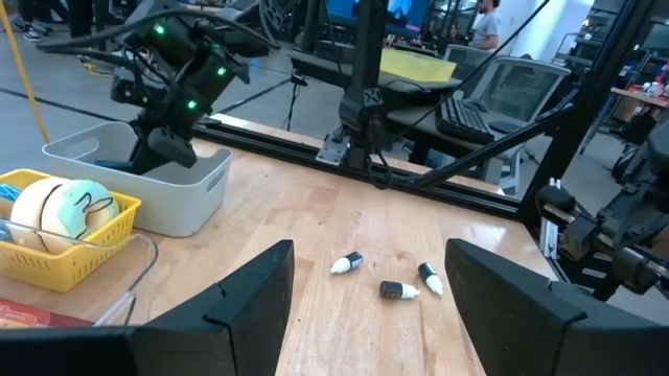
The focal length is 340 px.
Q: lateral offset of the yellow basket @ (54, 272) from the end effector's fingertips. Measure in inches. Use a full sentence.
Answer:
The sideways correction needed to align the end effector with the yellow basket @ (54, 272) is 10.7 in to the left.
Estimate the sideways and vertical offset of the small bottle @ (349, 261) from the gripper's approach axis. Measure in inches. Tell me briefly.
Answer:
Shift 0.2 in to the right and 7.2 in down.
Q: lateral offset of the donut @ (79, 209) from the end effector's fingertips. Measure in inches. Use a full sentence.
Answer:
The sideways correction needed to align the end effector with the donut @ (79, 209) is 10.3 in to the left.
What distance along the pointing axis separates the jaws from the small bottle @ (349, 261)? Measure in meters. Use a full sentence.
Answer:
Along where the gripper points, the separation between its tips and the small bottle @ (349, 261) is 0.291 m.
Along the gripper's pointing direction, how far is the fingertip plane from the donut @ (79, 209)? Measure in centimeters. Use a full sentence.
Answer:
Along the tool axis, the donut @ (79, 209) sits beyond the tool tip by 20.4 cm.
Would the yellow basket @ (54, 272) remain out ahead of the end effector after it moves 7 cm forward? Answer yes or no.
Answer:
Yes
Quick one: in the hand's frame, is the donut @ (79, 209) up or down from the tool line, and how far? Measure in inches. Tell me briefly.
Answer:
It's 2.9 in down.
